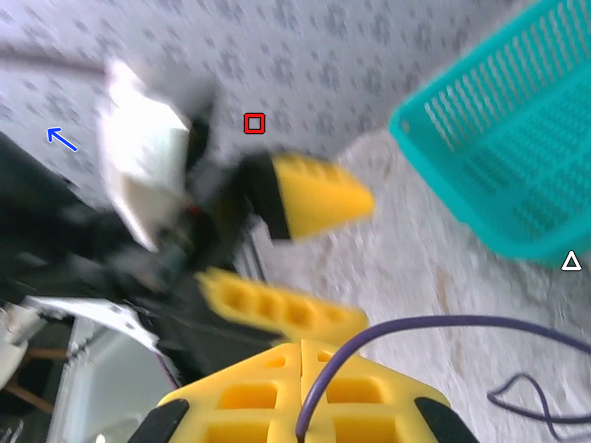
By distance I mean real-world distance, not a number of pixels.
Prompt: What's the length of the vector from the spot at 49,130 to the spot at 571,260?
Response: 70.0 cm

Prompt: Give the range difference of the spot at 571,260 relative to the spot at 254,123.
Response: -30.3 cm

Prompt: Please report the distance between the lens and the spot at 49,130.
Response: 55.2 cm

